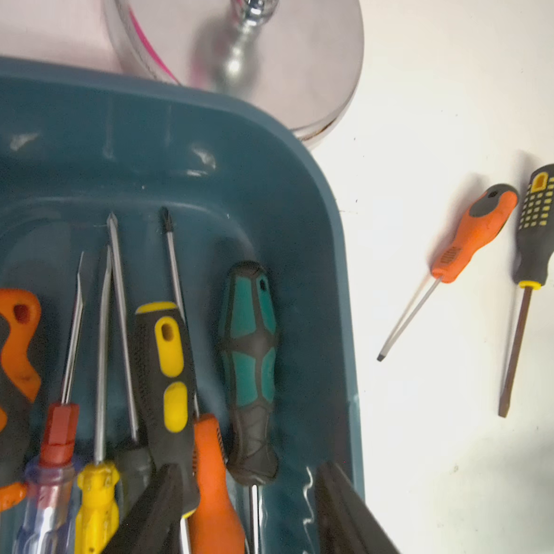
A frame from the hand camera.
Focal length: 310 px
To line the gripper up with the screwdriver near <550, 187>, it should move 26 centimetres to the right and 4 centimetres up.
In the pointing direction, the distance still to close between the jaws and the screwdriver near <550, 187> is 20 centimetres.
